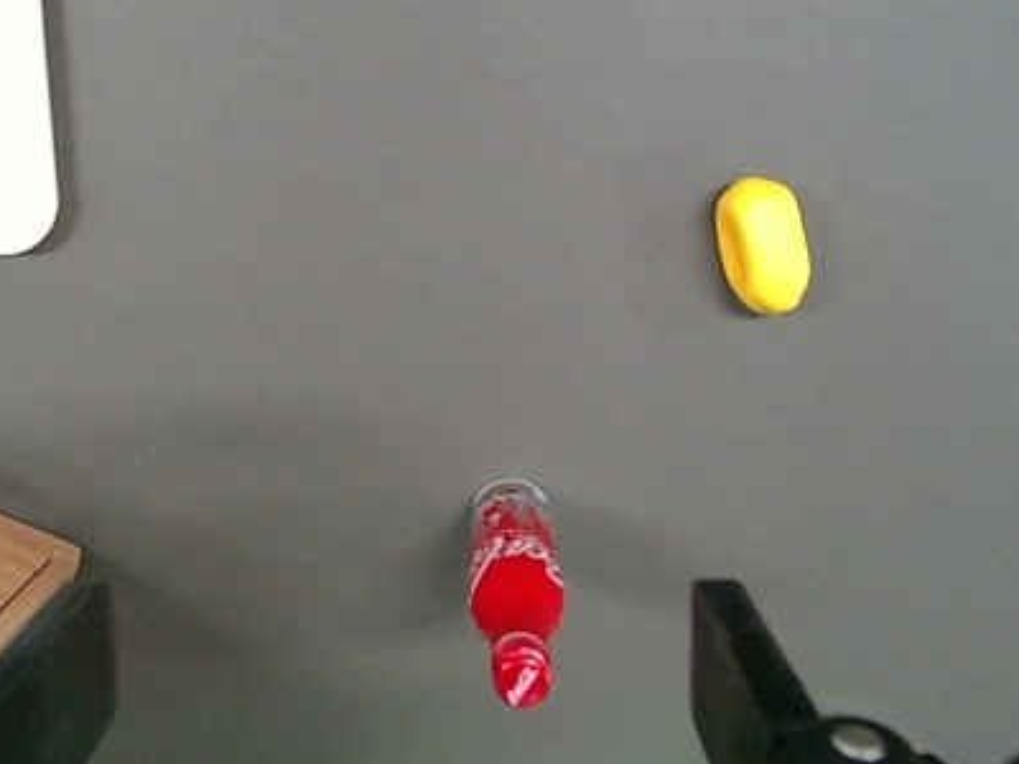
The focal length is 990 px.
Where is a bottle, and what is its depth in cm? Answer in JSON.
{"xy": [518, 592], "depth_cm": 49.2}
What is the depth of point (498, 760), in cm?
66.1
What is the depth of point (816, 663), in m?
0.65
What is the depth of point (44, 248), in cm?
60.8
